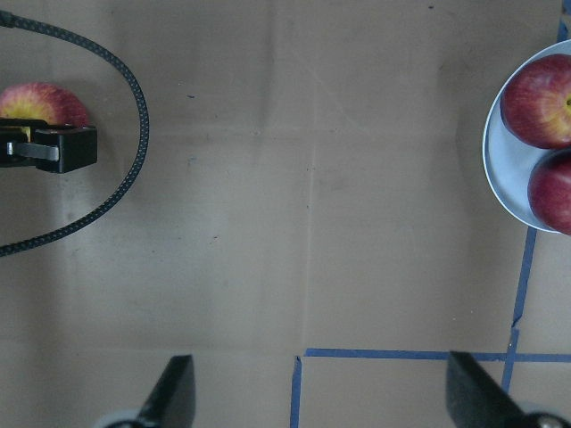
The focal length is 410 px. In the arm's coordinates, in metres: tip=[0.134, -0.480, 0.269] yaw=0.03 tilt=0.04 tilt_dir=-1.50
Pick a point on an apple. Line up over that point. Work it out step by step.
Apple: at (536, 95)
Spot straight below the gripper: (299, 230)
Offset right in the image ≈ 0.193 m
Offset up in the image ≈ 0.122 m
Image right, in the arm's axes = (cos(yaw), sin(yaw)) = (cos(0.03), sin(0.03)) = (1.000, 0.030)
Image up, in the arm's axes = (-sin(yaw), cos(yaw)) = (-0.030, 1.000)
Move = offset right × image right + offset up × image up = 0.193 × (1.000, 0.030) + 0.122 × (-0.030, 1.000) = (0.189, 0.128) m
Target = tip + move = (0.134, -0.480) + (0.189, 0.128) = (0.323, -0.352) m
Length of the move = √(0.189² + 0.128²) = 0.228 m
Lined up already (within 0.02 m)? 0.228 ≥ 0.02, so no
